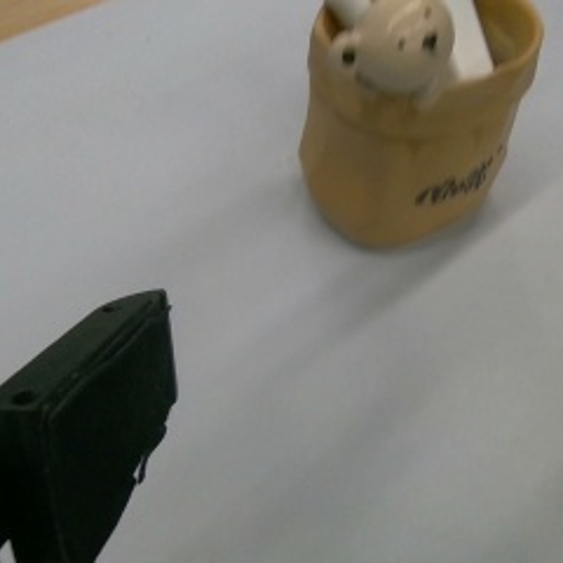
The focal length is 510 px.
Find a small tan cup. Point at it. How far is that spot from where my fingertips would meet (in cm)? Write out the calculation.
Where the fingertips would meet: pixel (386, 310), depth ≈ 11.2 cm
Small tan cup: pixel (404, 165), depth ≈ 17.1 cm
Ahead = object depth - fingertip depth = 17.1 - 11.2 = 5.9 cm
Right of the fingertips ≈ 1.2 cm
Down from the fingertips ≈ -4.5 cm
Straight-line distance = sqrt(ahead^2 + right^2 + down^2) = sqrt(5.9^2 + 1.2^2 + (-4.5)^2) = 7.5 cm
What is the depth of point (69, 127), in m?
0.250
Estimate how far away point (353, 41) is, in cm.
13.3
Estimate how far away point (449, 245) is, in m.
0.216
